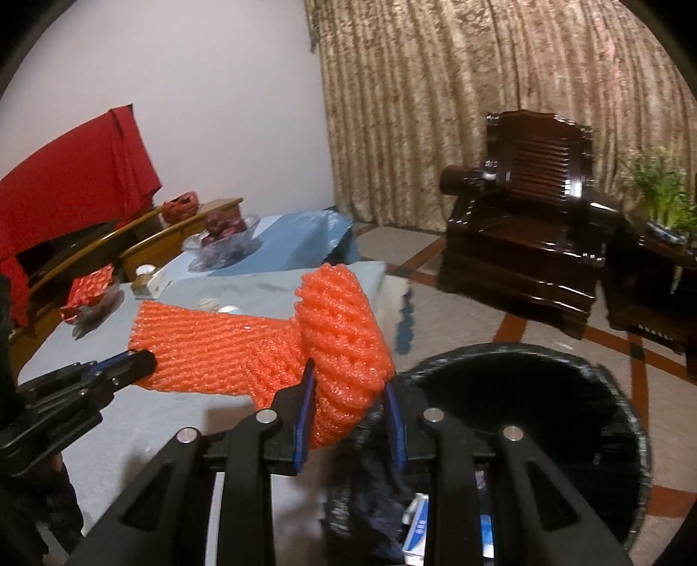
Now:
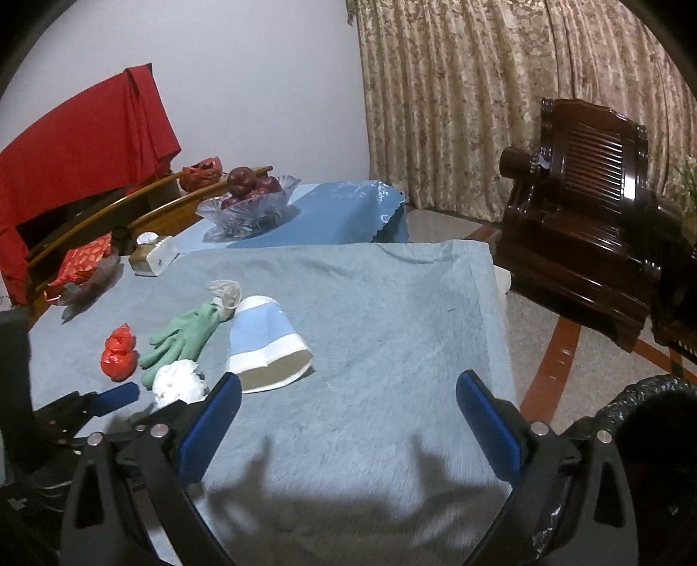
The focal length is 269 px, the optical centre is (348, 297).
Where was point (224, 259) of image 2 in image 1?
[206, 285]
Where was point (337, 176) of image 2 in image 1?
[304, 200]
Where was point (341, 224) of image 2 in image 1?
[291, 253]
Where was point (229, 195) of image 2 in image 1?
[207, 233]
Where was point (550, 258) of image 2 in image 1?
[491, 262]
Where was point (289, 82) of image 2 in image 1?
[256, 114]
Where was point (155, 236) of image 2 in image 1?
[152, 268]
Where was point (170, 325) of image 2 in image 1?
hidden
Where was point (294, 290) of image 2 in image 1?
[253, 303]
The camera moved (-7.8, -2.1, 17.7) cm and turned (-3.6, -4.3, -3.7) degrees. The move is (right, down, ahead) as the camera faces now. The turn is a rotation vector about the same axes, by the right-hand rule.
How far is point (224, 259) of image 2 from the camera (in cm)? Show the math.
Match in image 1: (206, 285)
Lens distortion: too large to triangulate
Estimated depth ≈ 43.3 cm
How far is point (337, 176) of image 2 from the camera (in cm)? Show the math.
Match in image 1: (304, 200)
Lens distortion: too large to triangulate
Estimated depth ≈ 215.7 cm
